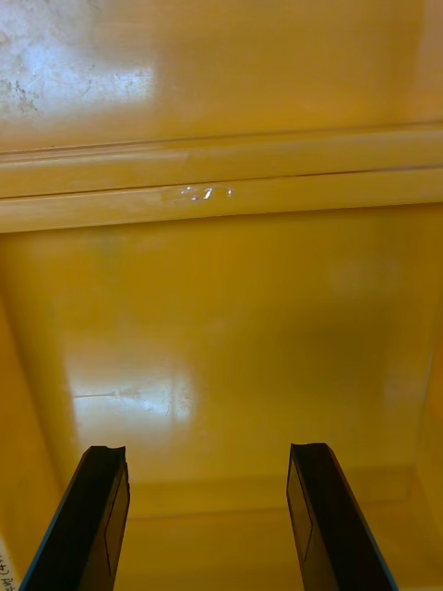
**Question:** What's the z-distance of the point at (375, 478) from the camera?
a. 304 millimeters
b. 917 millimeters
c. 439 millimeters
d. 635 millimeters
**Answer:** a

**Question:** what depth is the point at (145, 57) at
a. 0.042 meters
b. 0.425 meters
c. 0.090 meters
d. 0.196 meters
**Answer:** d

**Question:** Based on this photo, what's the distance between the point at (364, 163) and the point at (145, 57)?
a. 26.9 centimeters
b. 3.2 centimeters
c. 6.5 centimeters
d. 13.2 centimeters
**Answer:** d

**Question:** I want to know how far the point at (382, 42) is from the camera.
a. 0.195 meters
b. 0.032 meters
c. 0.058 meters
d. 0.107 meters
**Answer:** a

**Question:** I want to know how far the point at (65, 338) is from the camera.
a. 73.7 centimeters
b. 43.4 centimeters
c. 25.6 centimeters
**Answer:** c

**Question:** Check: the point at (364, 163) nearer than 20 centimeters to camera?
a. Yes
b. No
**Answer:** a

